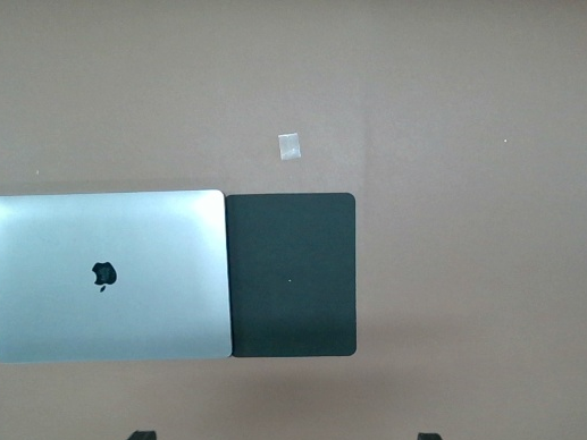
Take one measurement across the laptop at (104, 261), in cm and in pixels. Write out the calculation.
Actual size ~ 20.1 cm
Edge pixels: (102, 194), (107, 358)
Size in pixels = sqrt((107 - 102)**2 + (358 - 194)**2) = 164 px
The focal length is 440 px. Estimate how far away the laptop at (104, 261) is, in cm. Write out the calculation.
Depth = focal length * actual size / size in pixels = 440 * 20.1 / 164 = 53.9 cm
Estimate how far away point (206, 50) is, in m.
0.510
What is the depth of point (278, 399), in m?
0.570
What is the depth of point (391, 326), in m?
0.557
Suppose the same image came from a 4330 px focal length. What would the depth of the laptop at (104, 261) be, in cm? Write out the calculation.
Depth = focal length * actual size / size in pixels = 4330 * 20.1 / 164 = 530.7 cm
